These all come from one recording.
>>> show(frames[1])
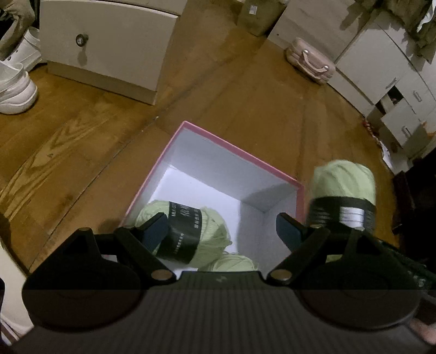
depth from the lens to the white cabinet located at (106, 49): 27.0 centimeters
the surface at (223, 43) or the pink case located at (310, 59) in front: the surface at (223, 43)
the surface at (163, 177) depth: 31.8 centimeters
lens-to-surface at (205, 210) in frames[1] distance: 25.9 centimeters
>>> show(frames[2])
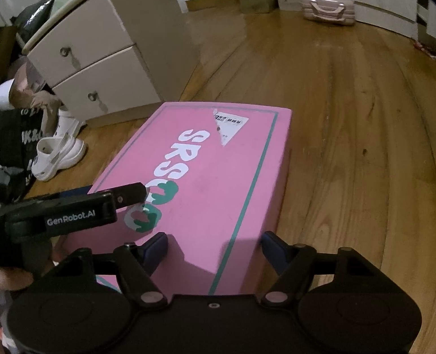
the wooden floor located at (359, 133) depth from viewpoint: 33.0 centimeters
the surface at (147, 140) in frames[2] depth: 21.7 centimeters
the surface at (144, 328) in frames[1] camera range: 3.6 centimeters
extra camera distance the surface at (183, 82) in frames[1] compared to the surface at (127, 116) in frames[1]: 11.9 centimeters
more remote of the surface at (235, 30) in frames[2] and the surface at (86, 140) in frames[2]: the surface at (235, 30) in frames[2]
